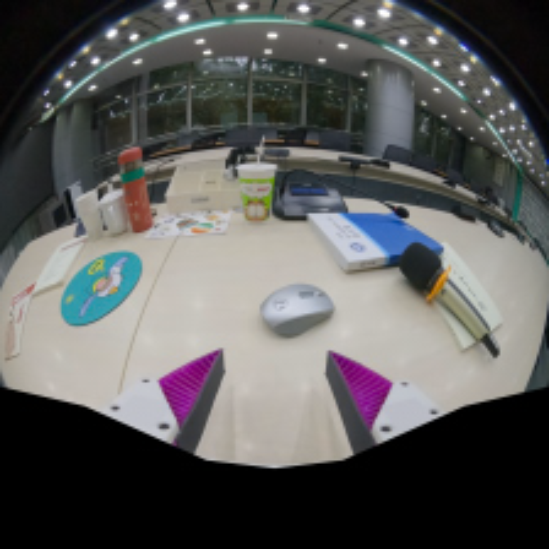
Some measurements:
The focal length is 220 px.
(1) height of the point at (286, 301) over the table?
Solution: 3.4cm.
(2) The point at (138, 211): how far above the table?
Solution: 5.8cm.
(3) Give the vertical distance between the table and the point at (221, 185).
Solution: 6.1cm.
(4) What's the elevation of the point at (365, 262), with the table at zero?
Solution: 2.0cm.
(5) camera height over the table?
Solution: 22.3cm.
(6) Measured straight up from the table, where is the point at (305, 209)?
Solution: 2.4cm.
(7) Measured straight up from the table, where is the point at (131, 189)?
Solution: 11.8cm.
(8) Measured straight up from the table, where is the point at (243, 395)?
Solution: 0.0cm.
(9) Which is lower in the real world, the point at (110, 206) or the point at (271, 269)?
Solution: The point at (271, 269).
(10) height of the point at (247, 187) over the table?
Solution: 9.2cm.
